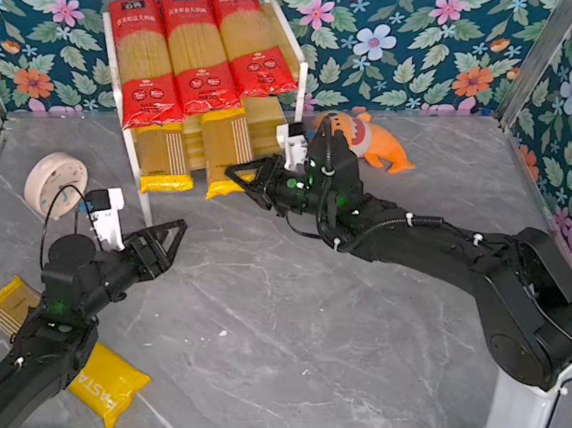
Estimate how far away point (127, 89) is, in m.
0.767
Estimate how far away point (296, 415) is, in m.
0.831
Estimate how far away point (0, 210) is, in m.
1.093
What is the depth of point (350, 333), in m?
0.915
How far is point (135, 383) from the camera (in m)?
0.845
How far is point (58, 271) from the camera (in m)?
0.633
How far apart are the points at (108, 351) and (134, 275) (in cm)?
22.3
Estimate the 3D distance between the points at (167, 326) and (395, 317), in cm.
39.5
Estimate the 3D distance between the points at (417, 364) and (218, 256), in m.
0.385
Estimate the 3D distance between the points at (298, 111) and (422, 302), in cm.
41.2
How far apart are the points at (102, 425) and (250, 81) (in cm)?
56.9
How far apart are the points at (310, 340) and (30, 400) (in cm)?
49.2
